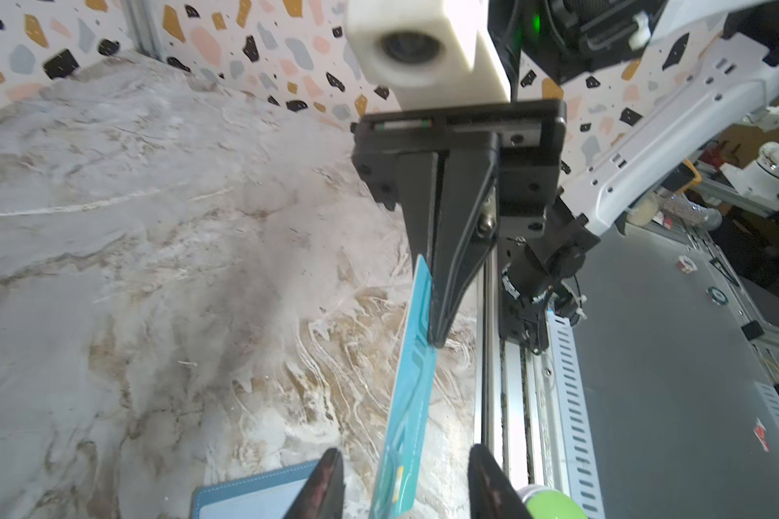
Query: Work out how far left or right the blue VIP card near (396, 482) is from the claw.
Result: left: 0.2 centimeters
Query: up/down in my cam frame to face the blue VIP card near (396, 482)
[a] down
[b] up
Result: a
